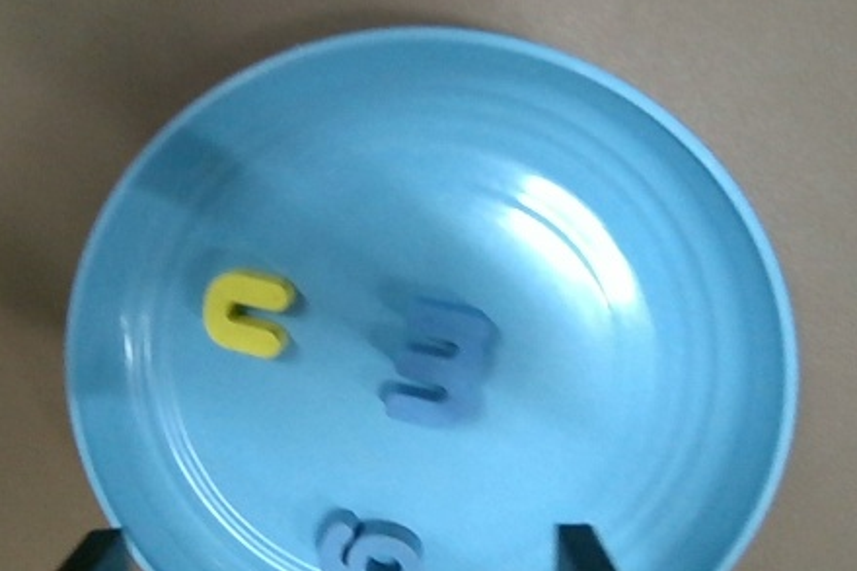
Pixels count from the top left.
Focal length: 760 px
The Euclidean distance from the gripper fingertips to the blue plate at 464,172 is 100 mm.
